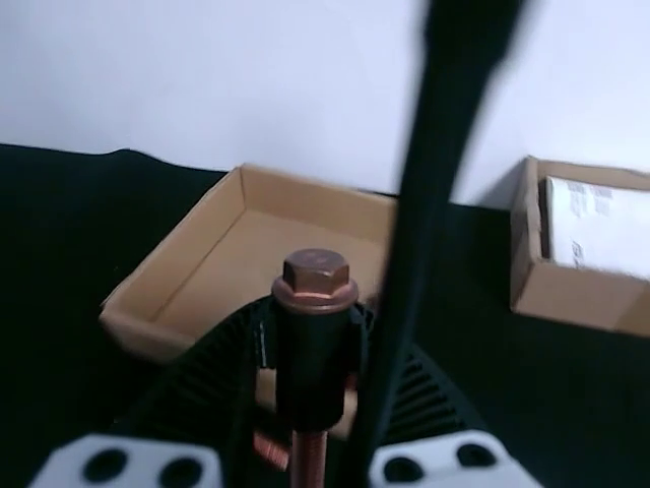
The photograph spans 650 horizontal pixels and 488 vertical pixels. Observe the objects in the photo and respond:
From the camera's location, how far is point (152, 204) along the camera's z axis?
0.391 metres

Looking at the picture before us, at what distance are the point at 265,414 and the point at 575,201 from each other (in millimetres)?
258

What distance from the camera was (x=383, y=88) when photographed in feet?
1.135

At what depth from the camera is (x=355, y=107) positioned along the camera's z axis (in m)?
0.361

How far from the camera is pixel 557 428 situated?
0.811ft

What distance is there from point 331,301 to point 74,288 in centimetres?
28.6

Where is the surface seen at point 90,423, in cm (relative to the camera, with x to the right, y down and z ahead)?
(-14.0, 10.1, 26.0)

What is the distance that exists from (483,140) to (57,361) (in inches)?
13.08

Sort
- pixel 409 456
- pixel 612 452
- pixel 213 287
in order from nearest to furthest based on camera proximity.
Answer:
1. pixel 409 456
2. pixel 612 452
3. pixel 213 287

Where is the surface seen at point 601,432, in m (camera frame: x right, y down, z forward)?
(0.141, 0.100, 0.244)

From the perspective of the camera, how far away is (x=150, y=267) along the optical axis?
0.926 ft

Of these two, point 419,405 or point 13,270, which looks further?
point 13,270

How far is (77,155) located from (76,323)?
220 mm

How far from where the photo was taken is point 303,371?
0.115m

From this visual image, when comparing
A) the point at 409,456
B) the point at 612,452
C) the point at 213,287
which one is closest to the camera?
the point at 409,456

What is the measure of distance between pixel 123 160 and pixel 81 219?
0.278 feet

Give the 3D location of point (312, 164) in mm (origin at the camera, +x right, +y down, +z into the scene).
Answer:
(-22, -71, 405)

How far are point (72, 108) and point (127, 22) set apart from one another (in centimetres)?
11.6

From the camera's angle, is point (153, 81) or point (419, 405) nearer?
point (419, 405)

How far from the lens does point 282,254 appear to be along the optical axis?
0.347 m

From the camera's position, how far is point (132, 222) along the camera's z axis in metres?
0.376

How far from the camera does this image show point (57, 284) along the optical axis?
332mm

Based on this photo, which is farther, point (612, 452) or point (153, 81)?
point (153, 81)
